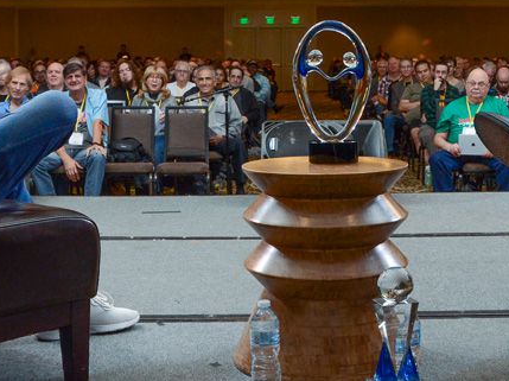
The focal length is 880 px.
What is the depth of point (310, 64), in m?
2.191
